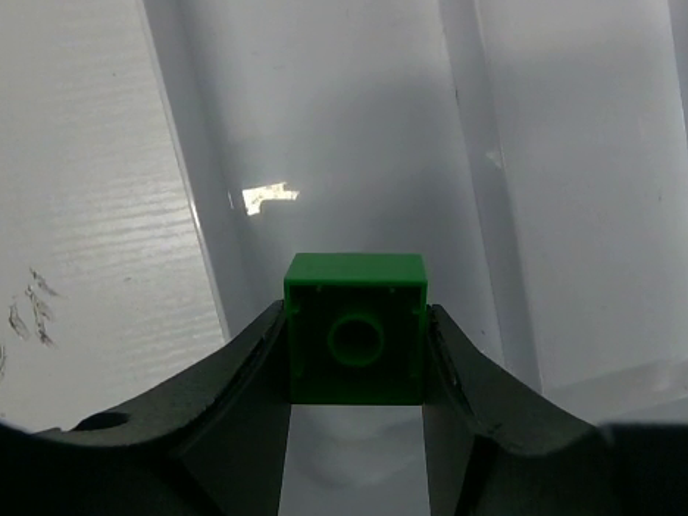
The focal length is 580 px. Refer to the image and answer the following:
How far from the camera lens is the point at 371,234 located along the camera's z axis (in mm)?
199

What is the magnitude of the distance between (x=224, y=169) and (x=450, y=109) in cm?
7.9

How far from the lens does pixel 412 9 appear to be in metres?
0.188

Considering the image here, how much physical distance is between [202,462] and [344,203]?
0.137 metres

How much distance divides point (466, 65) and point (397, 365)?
4.38 inches

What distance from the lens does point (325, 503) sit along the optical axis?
0.664ft

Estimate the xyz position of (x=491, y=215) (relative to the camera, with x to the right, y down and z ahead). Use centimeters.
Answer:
(5.2, -1.5, 19.8)

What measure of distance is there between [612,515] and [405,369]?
0.323 feet

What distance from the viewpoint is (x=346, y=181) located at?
7.74 inches

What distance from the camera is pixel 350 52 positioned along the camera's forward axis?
0.625ft

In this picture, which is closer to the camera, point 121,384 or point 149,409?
point 149,409

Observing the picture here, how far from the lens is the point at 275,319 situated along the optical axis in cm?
12.8

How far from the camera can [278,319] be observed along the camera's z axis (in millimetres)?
128

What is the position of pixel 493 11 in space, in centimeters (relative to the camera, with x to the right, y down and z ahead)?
(5.0, -8.3, 18.9)

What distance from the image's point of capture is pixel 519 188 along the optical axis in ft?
0.646

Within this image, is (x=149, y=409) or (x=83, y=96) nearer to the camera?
(x=149, y=409)
